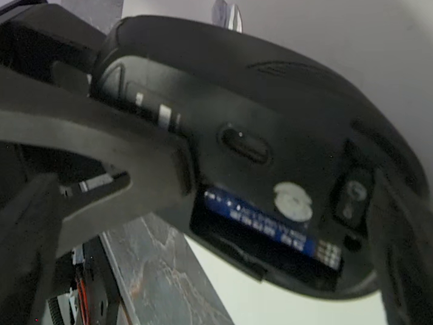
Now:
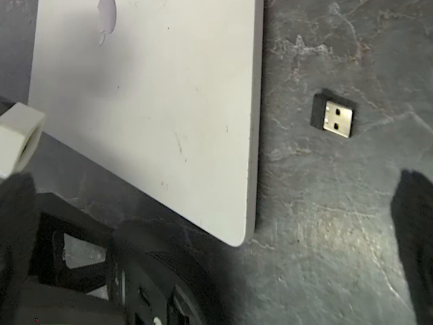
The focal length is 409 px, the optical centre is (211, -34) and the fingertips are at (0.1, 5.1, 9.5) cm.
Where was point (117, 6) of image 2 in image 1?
[241, 21]
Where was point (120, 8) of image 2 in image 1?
[246, 24]
